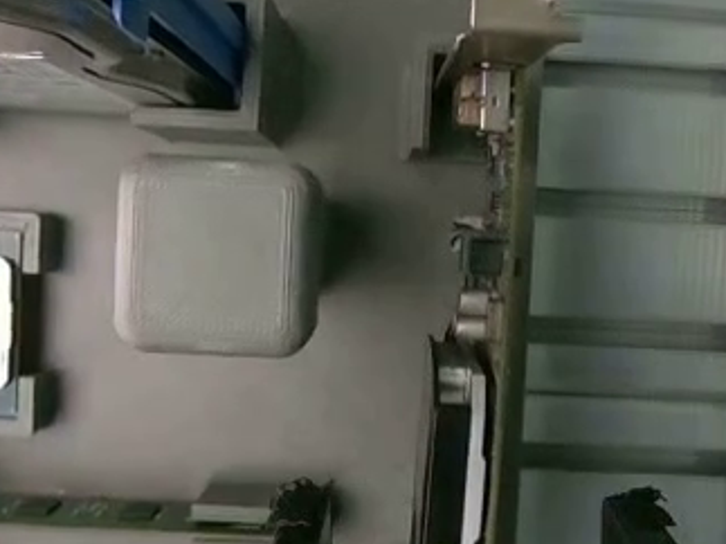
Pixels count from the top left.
object width the square grey block at 219,239 (millimeters): 29
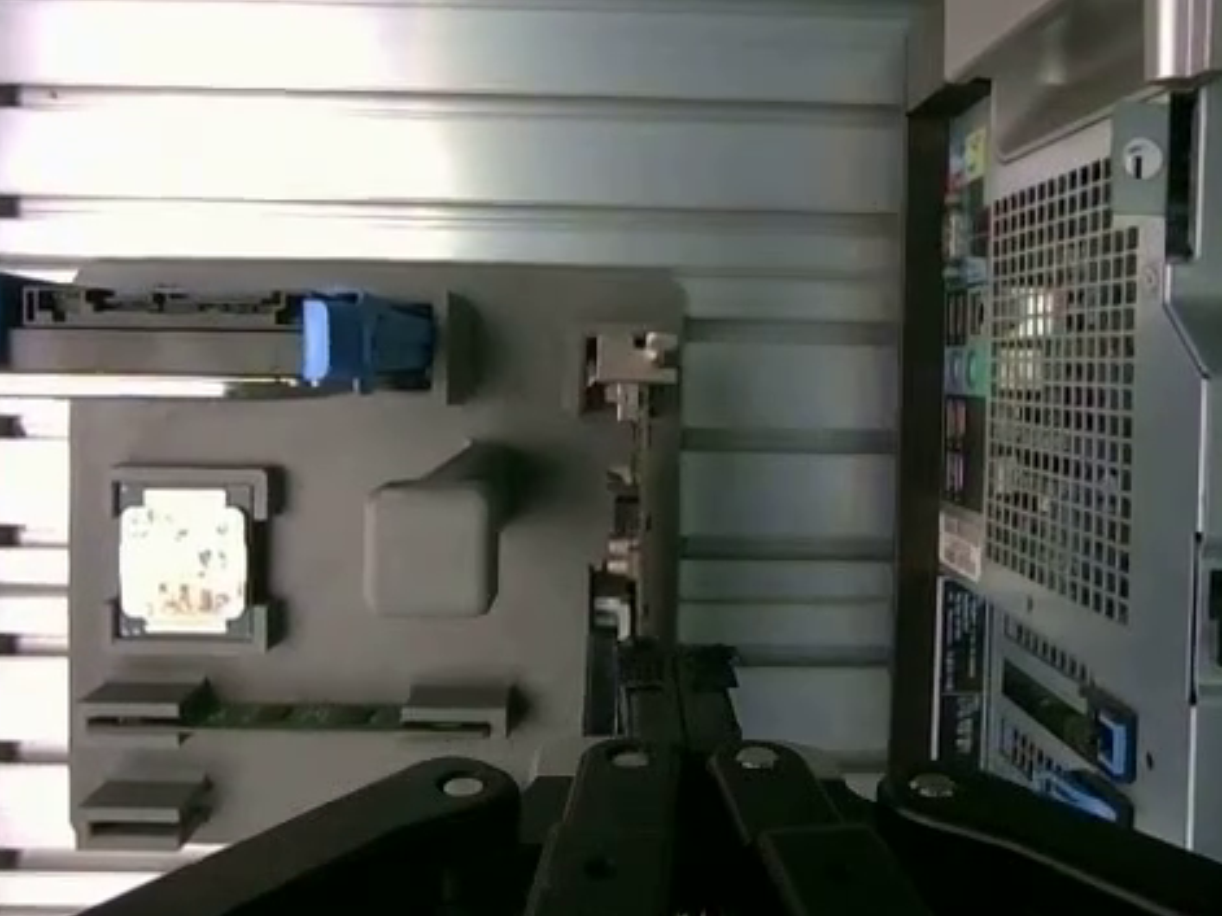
object width the processor chip at 182,554 (millimeters): 44
